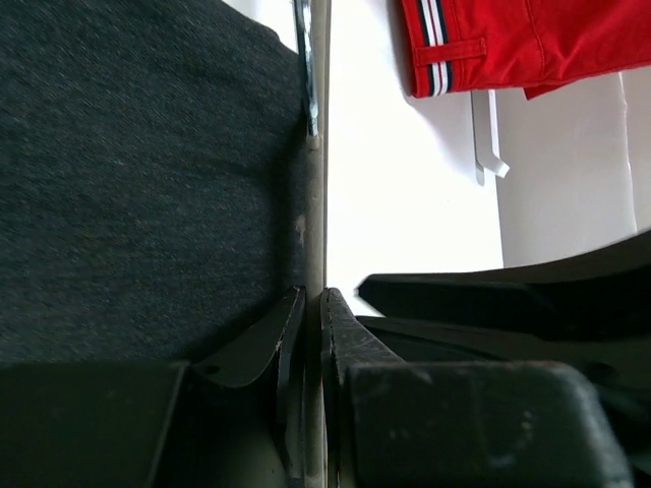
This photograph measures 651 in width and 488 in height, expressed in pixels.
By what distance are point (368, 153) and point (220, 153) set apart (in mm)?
149

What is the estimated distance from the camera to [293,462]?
9.3 cm

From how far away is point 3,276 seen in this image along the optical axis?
88 millimetres

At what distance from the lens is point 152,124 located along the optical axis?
0.12 m

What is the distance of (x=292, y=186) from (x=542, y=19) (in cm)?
27.5

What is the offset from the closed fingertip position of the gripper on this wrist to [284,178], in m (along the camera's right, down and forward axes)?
(-0.012, -0.045, 0.013)

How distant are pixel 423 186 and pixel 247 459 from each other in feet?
1.00

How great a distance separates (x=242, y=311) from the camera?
141mm

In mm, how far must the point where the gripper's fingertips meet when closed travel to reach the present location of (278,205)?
38

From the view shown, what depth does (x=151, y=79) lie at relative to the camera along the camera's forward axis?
119 millimetres

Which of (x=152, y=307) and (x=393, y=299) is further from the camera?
(x=393, y=299)

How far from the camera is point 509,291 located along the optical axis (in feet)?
0.48

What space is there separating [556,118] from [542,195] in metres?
0.10

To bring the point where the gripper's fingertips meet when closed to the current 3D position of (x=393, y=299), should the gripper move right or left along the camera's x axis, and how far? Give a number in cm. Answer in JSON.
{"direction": "right", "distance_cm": 3.3}

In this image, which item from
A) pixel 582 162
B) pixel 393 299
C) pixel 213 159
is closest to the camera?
pixel 213 159

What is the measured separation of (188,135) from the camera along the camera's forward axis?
0.13m

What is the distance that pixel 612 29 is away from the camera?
0.30 meters

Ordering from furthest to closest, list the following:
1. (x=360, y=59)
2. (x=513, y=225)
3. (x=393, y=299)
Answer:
1. (x=513, y=225)
2. (x=360, y=59)
3. (x=393, y=299)

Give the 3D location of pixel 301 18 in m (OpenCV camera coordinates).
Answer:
(-0.011, -0.092, 0.157)

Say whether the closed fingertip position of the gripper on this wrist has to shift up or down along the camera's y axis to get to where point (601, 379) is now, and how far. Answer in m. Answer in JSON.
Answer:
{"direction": "down", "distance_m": 0.019}

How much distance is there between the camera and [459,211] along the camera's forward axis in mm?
402

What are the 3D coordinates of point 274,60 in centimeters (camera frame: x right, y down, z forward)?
(-2.2, -7.8, 16.2)

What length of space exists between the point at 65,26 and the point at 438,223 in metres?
0.31

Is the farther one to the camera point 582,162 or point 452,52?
point 582,162

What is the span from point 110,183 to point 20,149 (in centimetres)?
2.1

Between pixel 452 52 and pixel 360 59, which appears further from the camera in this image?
pixel 452 52

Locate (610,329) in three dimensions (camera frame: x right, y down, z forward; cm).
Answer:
(10.1, 2.9, 14.1)
